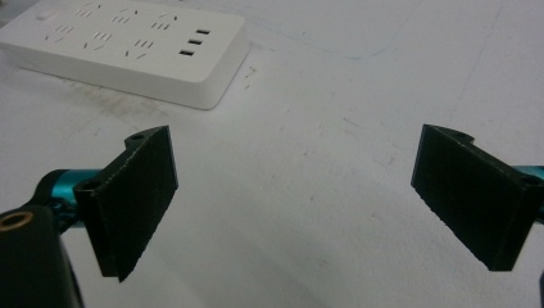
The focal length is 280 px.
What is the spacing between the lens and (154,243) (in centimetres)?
16.5

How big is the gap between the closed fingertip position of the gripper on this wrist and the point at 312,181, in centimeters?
7.3

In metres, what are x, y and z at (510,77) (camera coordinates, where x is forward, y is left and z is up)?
(0.223, -0.192, 0.061)

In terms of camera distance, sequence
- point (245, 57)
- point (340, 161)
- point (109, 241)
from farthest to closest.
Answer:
1. point (245, 57)
2. point (340, 161)
3. point (109, 241)

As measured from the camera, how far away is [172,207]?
0.581 feet

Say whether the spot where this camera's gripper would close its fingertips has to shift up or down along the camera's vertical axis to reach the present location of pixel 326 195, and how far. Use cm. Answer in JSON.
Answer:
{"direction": "down", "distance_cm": 2.0}

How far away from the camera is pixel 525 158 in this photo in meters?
0.182

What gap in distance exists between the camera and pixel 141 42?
0.227 m

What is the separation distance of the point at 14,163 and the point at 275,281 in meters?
0.207

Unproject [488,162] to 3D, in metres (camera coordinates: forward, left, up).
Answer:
(0.071, -0.056, -0.002)

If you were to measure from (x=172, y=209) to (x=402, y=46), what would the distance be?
9.32 inches

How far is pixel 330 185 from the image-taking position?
0.180 meters

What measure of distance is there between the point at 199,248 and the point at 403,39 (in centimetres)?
25.0

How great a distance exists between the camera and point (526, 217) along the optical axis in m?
0.065

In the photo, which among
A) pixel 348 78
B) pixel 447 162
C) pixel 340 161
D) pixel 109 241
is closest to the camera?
pixel 109 241

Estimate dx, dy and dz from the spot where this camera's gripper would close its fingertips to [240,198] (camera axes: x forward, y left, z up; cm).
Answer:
(6.6, 2.9, -2.2)

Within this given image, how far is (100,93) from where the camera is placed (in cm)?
24.0

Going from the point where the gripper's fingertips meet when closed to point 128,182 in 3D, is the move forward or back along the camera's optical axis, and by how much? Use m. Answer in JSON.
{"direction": "back", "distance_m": 0.040}

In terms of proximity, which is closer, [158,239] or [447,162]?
[447,162]

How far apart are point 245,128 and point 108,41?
0.140 metres

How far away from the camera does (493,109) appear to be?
0.206m

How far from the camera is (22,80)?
255 millimetres

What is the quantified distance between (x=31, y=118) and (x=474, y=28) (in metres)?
0.399

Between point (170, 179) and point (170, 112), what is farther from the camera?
point (170, 112)

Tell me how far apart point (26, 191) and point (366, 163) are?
9.14 inches

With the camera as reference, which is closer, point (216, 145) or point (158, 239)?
point (158, 239)

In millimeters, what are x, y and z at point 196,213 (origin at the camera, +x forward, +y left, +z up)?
(174, 47, -38)
